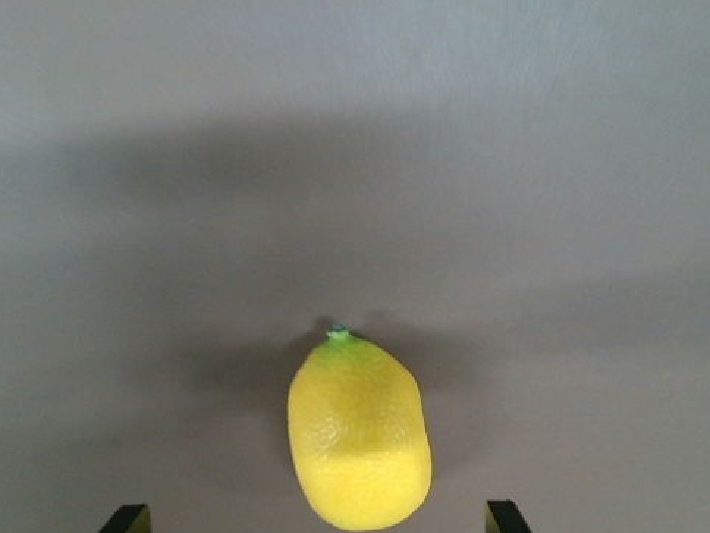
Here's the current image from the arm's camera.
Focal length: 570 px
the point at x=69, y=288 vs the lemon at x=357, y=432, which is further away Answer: point at x=69, y=288
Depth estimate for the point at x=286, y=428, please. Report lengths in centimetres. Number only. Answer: 27.1
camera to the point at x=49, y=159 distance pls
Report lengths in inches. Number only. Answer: 9.3
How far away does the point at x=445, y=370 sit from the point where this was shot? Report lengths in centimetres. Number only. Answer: 26.0
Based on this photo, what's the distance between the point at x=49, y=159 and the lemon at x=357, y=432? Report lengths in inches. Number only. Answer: 6.6
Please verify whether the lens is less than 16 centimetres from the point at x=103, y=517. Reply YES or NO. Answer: NO.
